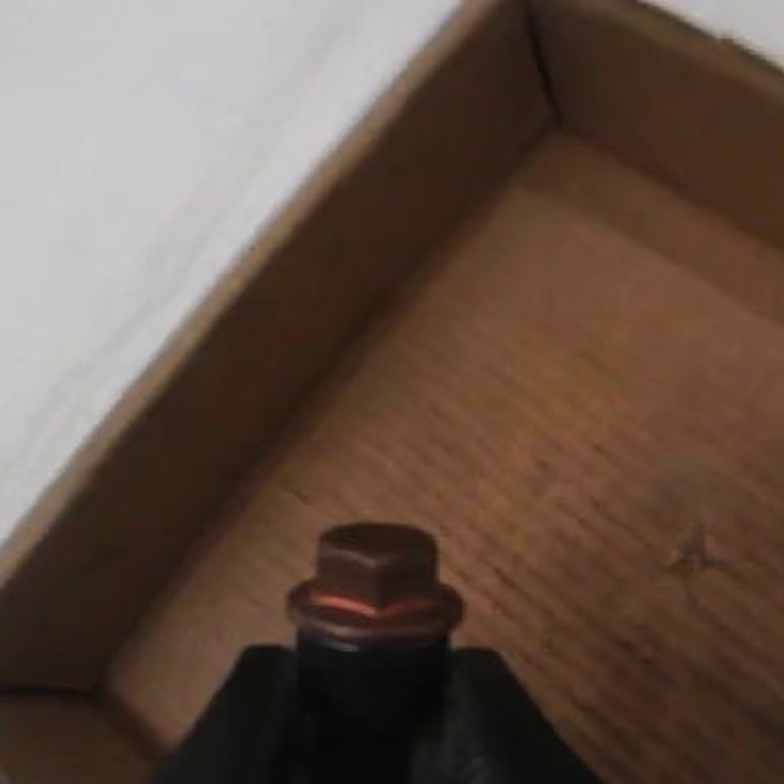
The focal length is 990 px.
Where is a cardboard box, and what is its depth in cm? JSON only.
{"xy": [235, 389], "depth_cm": 17.6}
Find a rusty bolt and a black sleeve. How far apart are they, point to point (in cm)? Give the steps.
Rusty bolt: pixel (375, 581), depth ≈ 10.1 cm
Black sleeve: pixel (371, 782), depth ≈ 10.3 cm
Offset in the image plane ≈ 2.1 cm
Depth offset = 10.3 - 10.1 = 0.2 cm
Straight-line distance = sqrt(offset in the image plane^2 + depth offset^2) = sqrt(2.1^2 + 0.2^2) = 2.1 cm
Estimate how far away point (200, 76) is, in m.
0.230
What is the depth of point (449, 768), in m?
0.107
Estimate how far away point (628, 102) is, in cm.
17.3
